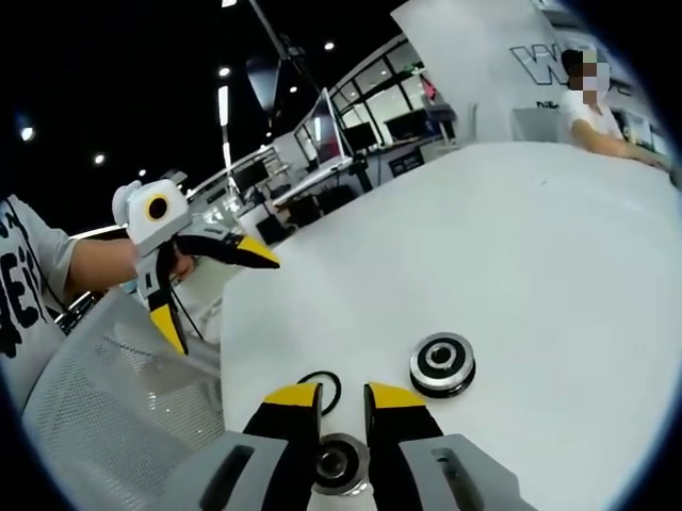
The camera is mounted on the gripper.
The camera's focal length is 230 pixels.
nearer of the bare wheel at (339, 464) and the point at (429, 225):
bare wheel at (339, 464)
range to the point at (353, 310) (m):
0.226
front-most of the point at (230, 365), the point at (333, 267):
point at (230, 365)
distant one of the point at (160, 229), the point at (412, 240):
point at (412, 240)
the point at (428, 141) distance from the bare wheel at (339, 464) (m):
2.205
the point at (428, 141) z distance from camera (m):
1.705
